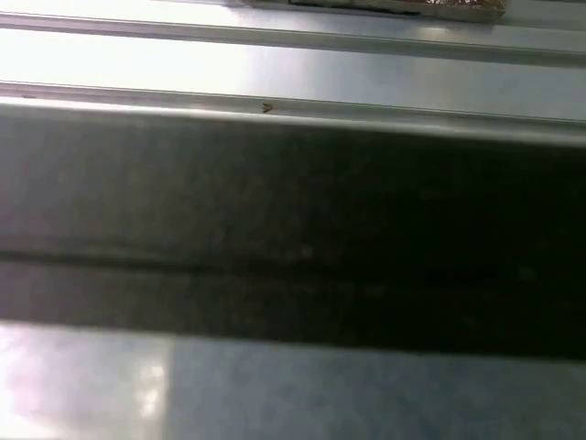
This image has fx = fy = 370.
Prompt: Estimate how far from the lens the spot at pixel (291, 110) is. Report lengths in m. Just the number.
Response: 0.203

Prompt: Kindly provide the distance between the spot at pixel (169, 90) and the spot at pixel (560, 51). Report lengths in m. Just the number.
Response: 0.223

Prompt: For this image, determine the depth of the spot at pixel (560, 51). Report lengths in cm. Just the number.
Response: 20.5

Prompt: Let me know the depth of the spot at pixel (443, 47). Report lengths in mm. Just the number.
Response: 206

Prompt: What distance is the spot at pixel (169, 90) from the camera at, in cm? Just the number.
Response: 20.0

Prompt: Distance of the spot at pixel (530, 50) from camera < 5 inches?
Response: No.

